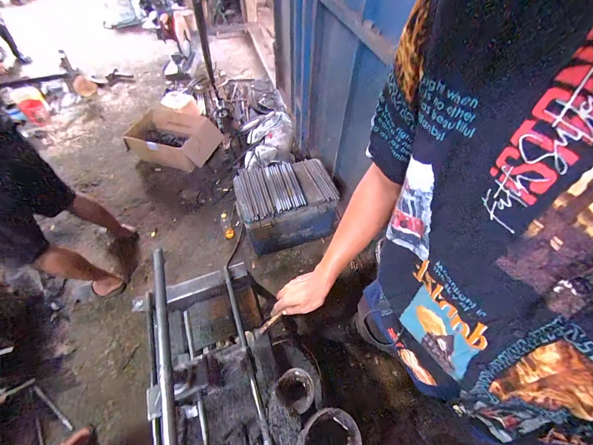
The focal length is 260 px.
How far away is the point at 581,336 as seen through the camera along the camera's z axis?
0.194 metres

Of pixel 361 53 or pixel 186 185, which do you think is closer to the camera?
pixel 361 53

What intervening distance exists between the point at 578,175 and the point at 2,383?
1.689 meters

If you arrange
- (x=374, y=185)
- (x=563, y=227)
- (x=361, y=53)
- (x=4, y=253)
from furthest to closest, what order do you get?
(x=4, y=253), (x=361, y=53), (x=374, y=185), (x=563, y=227)

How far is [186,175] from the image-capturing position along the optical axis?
6.155 feet

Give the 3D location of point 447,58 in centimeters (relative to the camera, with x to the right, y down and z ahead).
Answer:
(11.8, -12.9, 20.6)

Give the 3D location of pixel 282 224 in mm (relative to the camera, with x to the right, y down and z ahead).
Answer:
(-84, 15, 1444)

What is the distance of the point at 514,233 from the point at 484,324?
0.390 feet

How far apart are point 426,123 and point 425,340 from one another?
0.288m

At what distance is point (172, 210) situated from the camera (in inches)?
69.41

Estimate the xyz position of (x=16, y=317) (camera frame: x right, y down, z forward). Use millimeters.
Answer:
(-1357, 460, 1224)

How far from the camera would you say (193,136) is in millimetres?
1980

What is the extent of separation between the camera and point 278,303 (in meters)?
0.557

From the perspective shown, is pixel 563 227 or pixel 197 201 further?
pixel 197 201

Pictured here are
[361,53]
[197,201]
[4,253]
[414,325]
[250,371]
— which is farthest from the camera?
[197,201]

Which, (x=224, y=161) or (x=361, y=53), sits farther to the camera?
(x=224, y=161)

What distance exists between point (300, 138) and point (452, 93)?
1569 millimetres

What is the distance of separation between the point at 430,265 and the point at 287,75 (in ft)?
8.428

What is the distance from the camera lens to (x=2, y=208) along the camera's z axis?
3.740 ft

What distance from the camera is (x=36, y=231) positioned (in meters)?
1.301

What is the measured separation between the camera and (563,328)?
0.204 metres

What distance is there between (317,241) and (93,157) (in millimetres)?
2035

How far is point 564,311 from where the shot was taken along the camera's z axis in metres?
0.198
